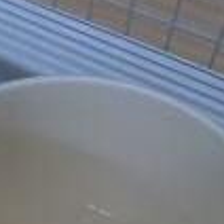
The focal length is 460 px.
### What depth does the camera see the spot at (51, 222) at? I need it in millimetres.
122 mm

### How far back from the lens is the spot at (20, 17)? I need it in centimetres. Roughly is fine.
28 cm

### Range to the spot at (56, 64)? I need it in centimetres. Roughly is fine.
26 cm

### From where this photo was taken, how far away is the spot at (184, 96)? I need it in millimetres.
249 mm

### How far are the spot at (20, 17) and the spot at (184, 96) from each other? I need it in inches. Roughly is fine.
4 in

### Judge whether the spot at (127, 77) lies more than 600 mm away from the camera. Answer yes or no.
no

